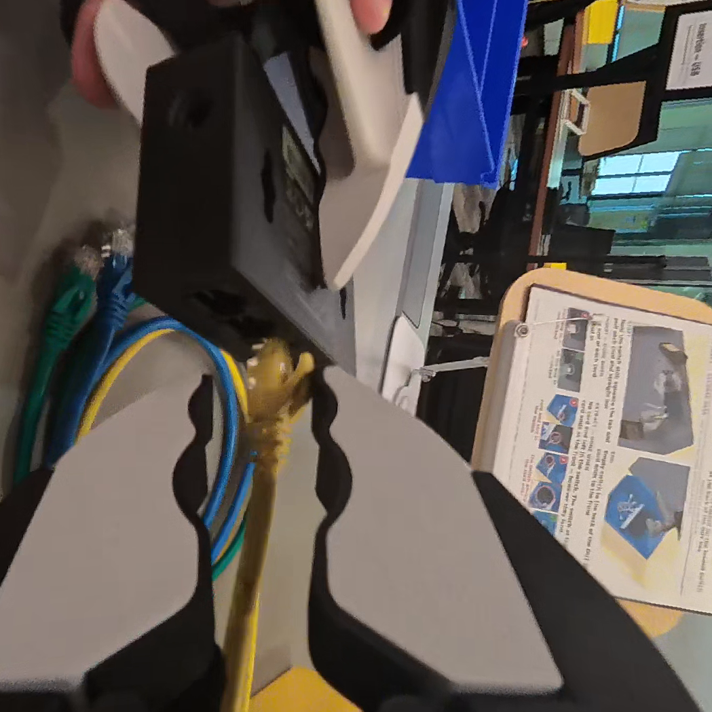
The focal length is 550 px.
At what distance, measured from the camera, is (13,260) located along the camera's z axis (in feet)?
0.588

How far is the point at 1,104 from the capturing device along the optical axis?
17.4 cm

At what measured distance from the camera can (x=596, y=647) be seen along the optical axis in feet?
0.224

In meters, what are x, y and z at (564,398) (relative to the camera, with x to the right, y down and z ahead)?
(0.196, 0.049, 0.574)

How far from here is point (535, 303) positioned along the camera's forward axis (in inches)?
23.03

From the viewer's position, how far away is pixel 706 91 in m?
1.045

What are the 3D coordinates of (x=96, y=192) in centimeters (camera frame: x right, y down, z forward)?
(-10.6, -6.4, 21.3)

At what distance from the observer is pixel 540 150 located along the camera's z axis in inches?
108.39

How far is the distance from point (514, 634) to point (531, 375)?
1.712ft

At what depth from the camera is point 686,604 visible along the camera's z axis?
22.61 inches

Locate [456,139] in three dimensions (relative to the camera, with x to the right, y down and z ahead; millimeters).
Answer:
(66, -152, 436)

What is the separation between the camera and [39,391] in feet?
0.604

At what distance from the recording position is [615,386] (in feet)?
1.934
